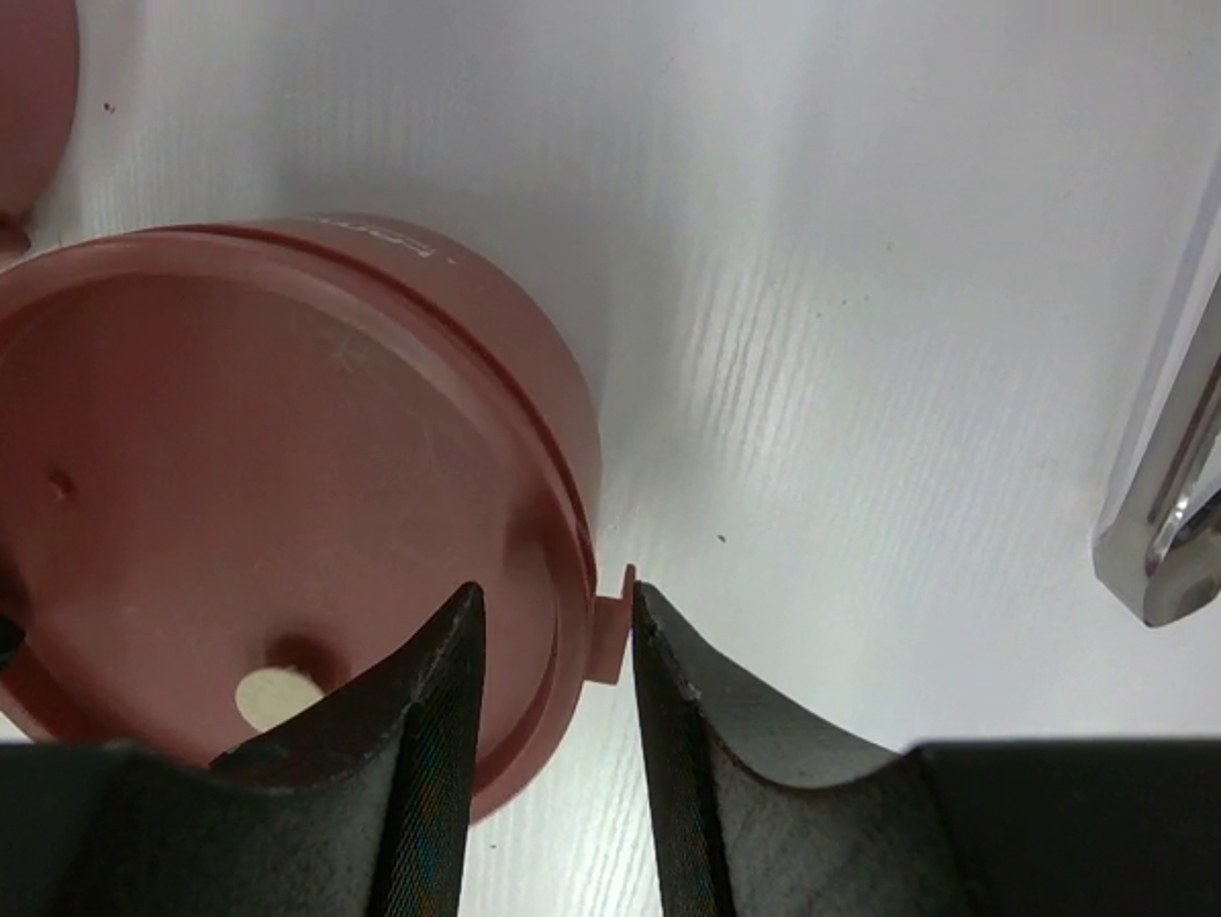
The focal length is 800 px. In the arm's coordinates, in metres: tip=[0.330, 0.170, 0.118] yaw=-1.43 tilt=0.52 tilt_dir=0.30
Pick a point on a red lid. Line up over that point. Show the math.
Red lid: at (221, 454)
Spot straight below the gripper: (553, 603)
Offset right in the image ~ -0.065 m
Offset up in the image ~ 0.025 m
Image right, in the arm's axes = (cos(yaw), sin(yaw)) = (cos(-1.43), sin(-1.43)) = (0.140, -0.990)
Image up, in the arm's axes = (-sin(yaw), cos(yaw)) = (0.990, 0.140)
Move = offset right * image right + offset up * image up = -0.065 * (0.140, -0.990) + 0.025 * (0.990, 0.140) = (0.016, 0.068) m
Goal = tip + move = (0.330, 0.170) + (0.016, 0.068) = (0.346, 0.238) m
Length of the move = sqrt(0.016**2 + 0.068**2) = 0.070 m
Already lined up (within 0.02 m)? 0.070 >= 0.02, so no
